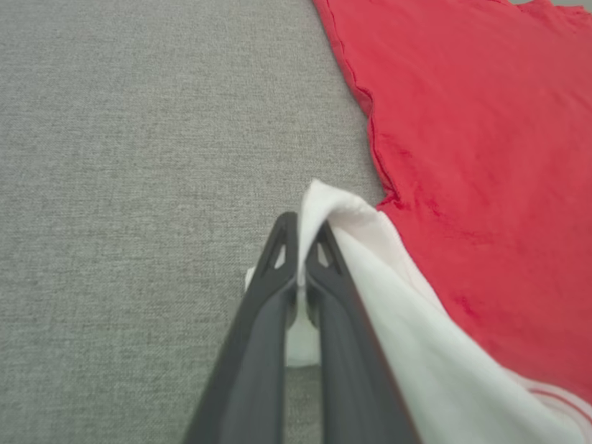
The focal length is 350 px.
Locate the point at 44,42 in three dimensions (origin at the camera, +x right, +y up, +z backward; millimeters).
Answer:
(-153, 109, -198)

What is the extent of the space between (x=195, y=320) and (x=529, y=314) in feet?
0.440

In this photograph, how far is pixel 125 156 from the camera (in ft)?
0.529

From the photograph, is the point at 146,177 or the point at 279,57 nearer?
the point at 146,177

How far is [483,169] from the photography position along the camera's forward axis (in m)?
0.184

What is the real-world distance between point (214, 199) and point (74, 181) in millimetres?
63

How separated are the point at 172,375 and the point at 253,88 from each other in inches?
5.94

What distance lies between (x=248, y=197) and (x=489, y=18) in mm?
295

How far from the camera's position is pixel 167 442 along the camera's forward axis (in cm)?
11.4

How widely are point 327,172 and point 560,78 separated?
0.703 feet

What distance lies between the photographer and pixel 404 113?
0.638ft

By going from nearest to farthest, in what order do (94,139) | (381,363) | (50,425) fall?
(381,363), (50,425), (94,139)

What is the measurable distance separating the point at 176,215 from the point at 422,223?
10.8 centimetres

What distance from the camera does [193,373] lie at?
123 millimetres

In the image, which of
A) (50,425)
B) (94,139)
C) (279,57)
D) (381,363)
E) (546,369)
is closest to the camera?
(381,363)

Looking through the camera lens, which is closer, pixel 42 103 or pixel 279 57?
pixel 42 103

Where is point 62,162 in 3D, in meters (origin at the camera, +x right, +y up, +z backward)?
(-0.108, 0.028, -0.155)

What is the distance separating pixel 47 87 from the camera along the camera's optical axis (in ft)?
0.583

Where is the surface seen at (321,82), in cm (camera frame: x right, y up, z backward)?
(1.6, 8.5, -20.8)

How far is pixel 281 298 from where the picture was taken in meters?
0.076

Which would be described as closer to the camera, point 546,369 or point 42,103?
point 546,369

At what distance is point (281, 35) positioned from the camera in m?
0.232

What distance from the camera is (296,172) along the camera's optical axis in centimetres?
16.9
